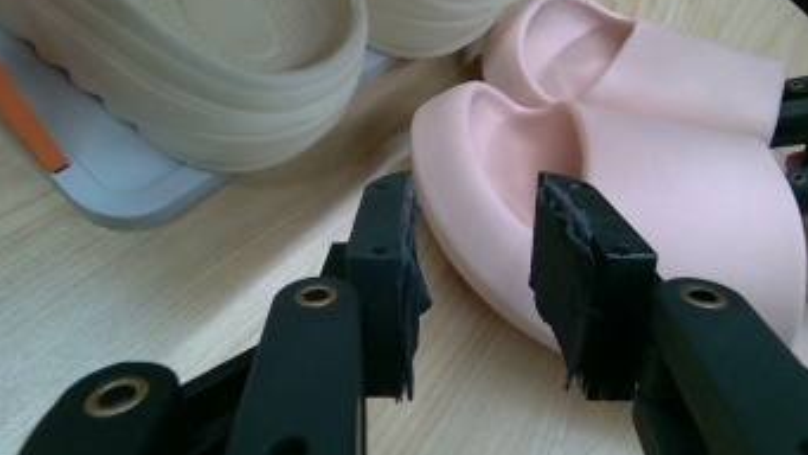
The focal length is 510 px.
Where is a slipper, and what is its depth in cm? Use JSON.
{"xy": [569, 50], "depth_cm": 25.9}
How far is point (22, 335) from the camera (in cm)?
15.9
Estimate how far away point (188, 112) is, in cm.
16.2
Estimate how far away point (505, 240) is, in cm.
18.2
